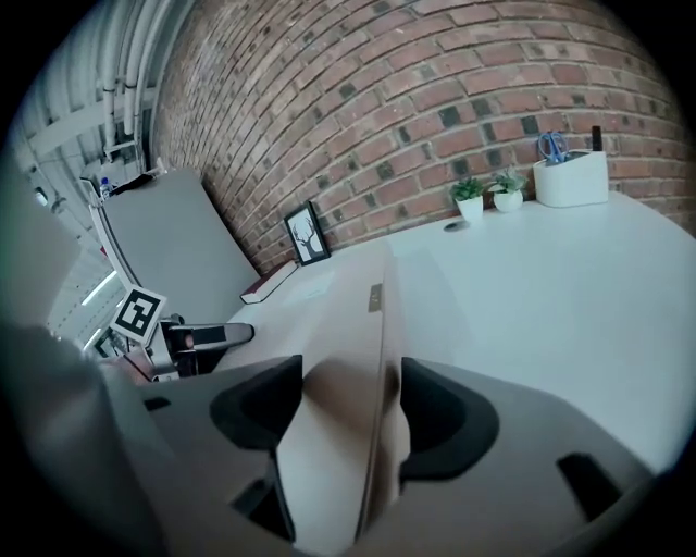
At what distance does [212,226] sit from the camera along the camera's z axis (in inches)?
26.29

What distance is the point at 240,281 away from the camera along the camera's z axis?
0.766 metres

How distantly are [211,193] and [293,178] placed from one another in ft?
2.241

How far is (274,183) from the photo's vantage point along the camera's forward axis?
1.750ft

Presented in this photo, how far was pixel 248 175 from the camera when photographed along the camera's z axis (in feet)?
1.821

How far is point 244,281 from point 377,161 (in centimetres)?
81.9

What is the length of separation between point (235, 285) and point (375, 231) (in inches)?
28.92

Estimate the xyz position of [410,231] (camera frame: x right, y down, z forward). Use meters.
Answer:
(0.161, -0.127, 0.420)

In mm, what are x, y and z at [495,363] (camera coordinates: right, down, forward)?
(120, 71, 101)

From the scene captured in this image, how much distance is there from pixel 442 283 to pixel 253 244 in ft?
3.046

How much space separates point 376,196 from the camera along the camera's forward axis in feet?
1.404

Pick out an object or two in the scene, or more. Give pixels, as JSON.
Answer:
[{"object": "folder", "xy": [349, 316]}]

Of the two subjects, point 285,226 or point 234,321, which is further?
point 285,226

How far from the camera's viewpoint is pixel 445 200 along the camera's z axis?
358mm

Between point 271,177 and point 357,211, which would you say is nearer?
point 357,211

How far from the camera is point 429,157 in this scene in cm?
31.4

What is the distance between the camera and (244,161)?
1.705 feet

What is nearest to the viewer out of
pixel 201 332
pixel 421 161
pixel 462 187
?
pixel 201 332
